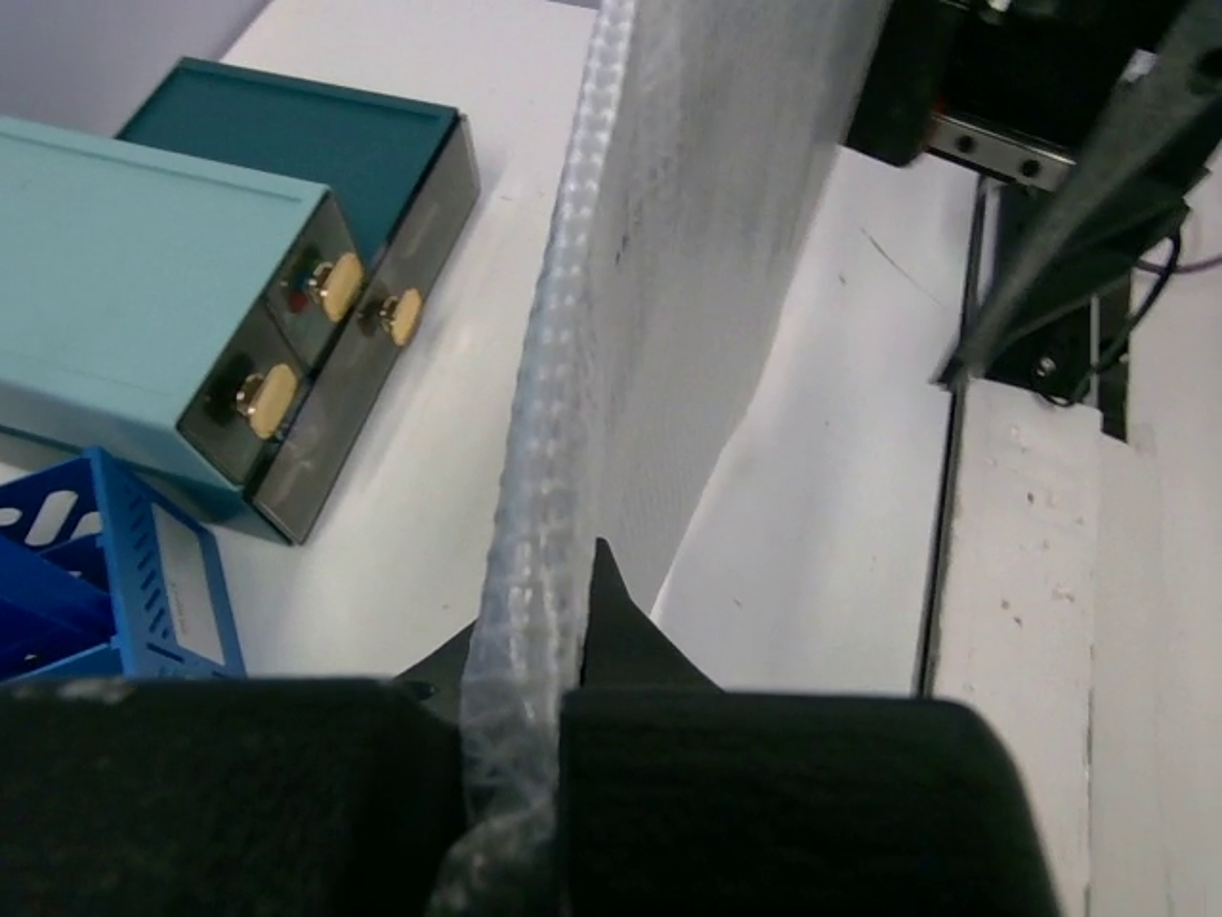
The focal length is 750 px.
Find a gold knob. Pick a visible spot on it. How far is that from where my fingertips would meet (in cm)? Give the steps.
Where the fingertips would meet: pixel (578, 552), depth ~ 14.9 cm
Gold knob: pixel (264, 396), depth ~ 37.9 cm
Ahead = object depth - fingertip depth = 37.9 - 14.9 = 23.0 cm
Right of the fingertips ~ -16.9 cm
Down from the fingertips ~ -5.2 cm
Total distance = sqrt(ahead**2 + right**2 + down**2) = sqrt(23.0**2 + (-16.9)**2 + (-5.2)**2) = 29.0 cm
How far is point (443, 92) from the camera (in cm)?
67.9
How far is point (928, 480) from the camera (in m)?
0.50
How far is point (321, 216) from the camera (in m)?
0.41
